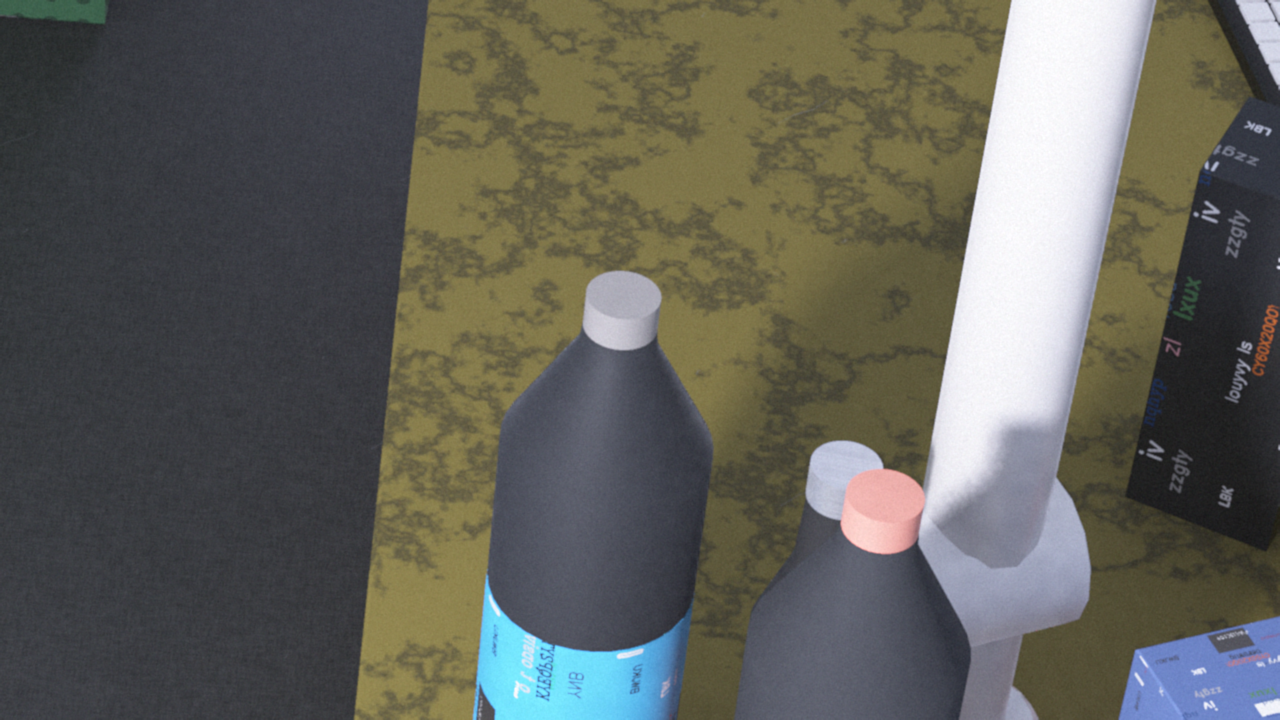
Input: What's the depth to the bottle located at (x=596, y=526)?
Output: In camera coordinates, the bottle located at (x=596, y=526) has a depth of 1.65 m.
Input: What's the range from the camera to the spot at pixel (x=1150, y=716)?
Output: Relative to the camera, the spot at pixel (x=1150, y=716) sits at a depth of 1.62 m.
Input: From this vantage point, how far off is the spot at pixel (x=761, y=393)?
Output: The estimated depth of the spot at pixel (x=761, y=393) from the camera is 2.06 m.
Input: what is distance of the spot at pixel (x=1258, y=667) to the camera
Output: The range from the camera to the spot at pixel (x=1258, y=667) is 1.62 m.
